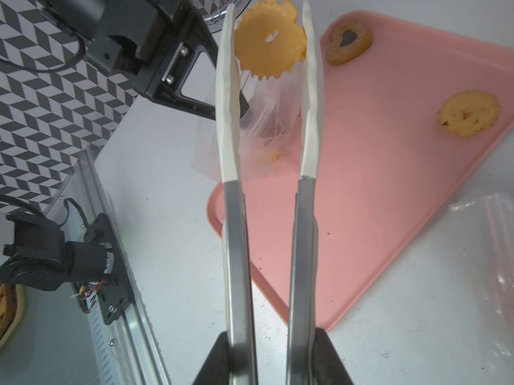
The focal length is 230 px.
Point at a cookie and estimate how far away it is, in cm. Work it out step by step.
Position in the image: (467, 114)
Edge pixels: (460, 92), (476, 133)
Size in pixels = sqrt((476 - 460)^2 + (133 - 92)^2) = 44 px
Real size ≈ 4.1 cm
Distance = focal length * real size / size in pixels = 230 * 4.1 / 44 = 21.4 cm
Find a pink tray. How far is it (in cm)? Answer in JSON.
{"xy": [411, 198], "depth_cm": 21.5}
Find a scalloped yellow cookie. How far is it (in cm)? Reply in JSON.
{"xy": [270, 38], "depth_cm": 10.7}
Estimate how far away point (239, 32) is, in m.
0.104
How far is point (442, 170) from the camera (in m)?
0.209
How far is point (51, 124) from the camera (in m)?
0.491
